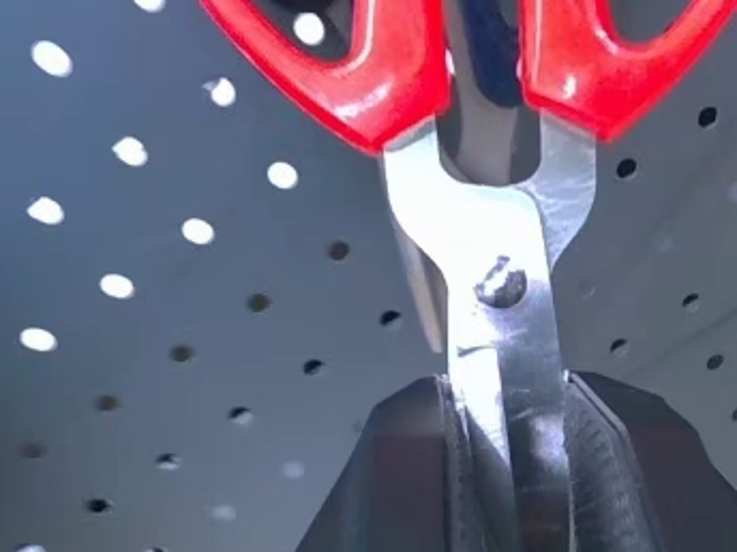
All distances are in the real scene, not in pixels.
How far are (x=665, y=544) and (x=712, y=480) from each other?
1.1 cm

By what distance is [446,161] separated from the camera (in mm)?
102

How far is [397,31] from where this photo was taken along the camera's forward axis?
0.303 ft

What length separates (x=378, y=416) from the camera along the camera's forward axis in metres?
0.084

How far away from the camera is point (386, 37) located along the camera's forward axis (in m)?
0.093

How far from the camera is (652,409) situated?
8.4 cm

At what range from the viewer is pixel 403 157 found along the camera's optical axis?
3.77 inches

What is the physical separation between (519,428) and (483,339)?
11 mm

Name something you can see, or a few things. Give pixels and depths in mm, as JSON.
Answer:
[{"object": "blades", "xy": [510, 345], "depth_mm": 94}]

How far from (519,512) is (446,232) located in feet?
0.107

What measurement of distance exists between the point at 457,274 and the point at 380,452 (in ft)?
0.087

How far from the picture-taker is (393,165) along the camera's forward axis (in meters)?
0.096

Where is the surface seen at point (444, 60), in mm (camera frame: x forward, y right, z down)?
(95, 9, -24)

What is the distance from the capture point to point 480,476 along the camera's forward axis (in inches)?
3.70

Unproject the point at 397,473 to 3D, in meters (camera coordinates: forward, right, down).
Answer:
(0.073, 0.003, 0.017)
